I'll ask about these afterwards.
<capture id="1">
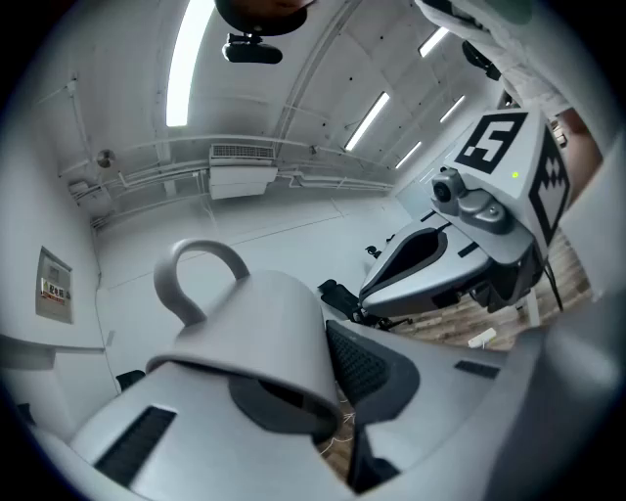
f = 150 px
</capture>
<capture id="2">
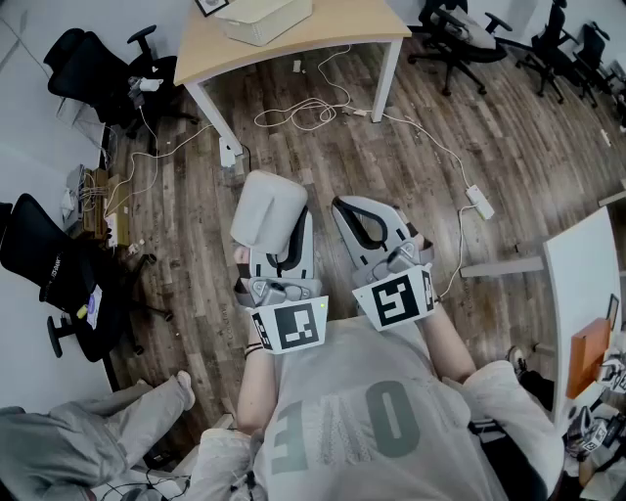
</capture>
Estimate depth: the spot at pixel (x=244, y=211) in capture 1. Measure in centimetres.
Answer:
204 centimetres
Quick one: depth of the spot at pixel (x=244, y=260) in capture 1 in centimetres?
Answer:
170 centimetres
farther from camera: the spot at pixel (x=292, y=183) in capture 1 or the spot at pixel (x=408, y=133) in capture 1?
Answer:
The spot at pixel (x=408, y=133) in capture 1
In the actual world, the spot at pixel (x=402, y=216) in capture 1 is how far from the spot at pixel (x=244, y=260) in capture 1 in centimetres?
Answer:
523 centimetres
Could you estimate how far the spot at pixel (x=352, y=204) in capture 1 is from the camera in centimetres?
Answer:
353 centimetres
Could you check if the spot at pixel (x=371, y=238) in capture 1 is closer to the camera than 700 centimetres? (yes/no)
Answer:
Yes
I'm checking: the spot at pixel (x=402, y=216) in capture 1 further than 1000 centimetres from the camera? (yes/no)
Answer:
No
